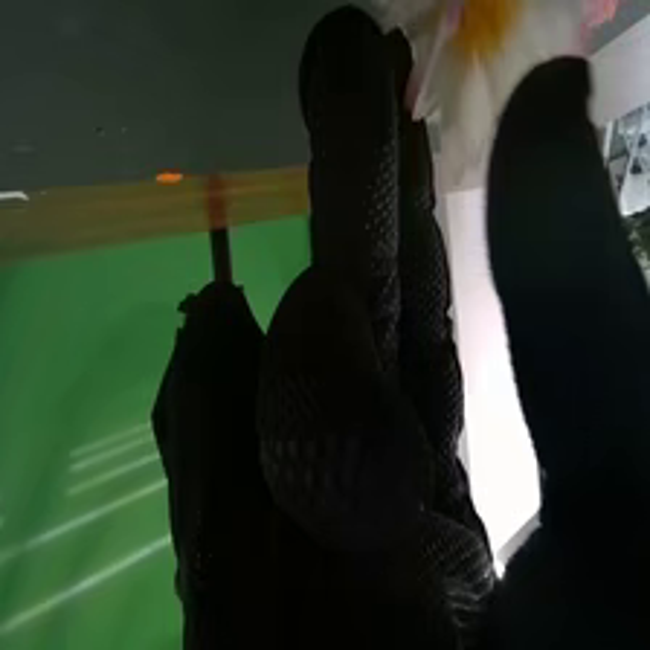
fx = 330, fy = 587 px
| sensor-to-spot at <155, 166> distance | 23.1 cm |
